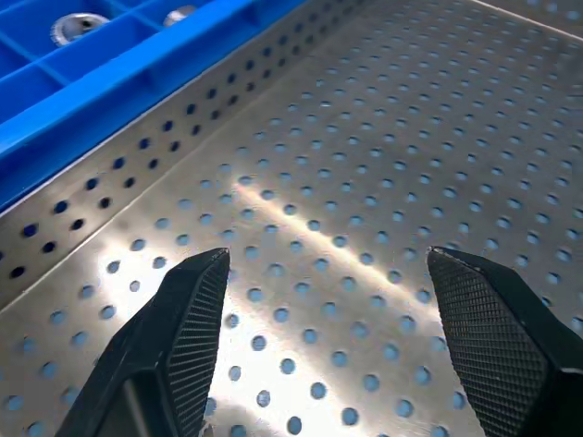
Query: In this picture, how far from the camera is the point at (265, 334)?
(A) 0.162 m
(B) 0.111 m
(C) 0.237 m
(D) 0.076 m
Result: A
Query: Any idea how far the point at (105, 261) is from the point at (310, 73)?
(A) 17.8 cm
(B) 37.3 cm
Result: A
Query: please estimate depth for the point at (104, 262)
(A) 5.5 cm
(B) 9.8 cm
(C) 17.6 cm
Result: C
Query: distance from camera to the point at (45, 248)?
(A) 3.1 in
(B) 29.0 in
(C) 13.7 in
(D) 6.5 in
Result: D
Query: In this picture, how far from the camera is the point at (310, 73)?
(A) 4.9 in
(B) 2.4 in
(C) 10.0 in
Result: C
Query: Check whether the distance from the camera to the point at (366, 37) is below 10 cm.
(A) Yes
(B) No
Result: B
